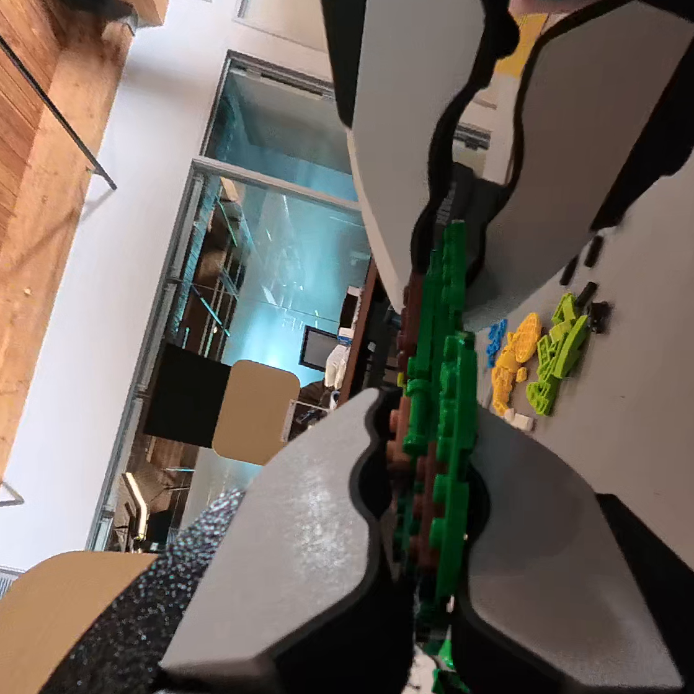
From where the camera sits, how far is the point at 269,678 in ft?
0.190

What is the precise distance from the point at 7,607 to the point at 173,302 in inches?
156.44

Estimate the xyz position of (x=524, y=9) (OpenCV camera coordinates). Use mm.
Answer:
(47, -84, 143)

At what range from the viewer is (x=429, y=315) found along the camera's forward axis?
0.121 metres

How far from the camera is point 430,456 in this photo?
0.288 ft

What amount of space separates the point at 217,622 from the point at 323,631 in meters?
0.015

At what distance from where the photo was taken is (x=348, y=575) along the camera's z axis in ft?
0.236

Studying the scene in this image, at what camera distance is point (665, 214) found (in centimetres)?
20.4

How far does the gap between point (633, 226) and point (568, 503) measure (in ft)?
0.630

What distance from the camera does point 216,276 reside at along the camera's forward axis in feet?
14.373

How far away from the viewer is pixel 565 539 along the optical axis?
75 millimetres

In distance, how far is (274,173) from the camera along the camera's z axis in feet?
16.606

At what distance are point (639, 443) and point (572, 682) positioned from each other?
0.465 ft

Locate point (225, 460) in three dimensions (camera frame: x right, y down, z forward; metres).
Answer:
(-0.931, 0.924, 3.953)

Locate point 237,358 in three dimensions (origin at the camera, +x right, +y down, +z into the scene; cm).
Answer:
(-84.8, 14.5, 419.2)

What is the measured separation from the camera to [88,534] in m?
3.677
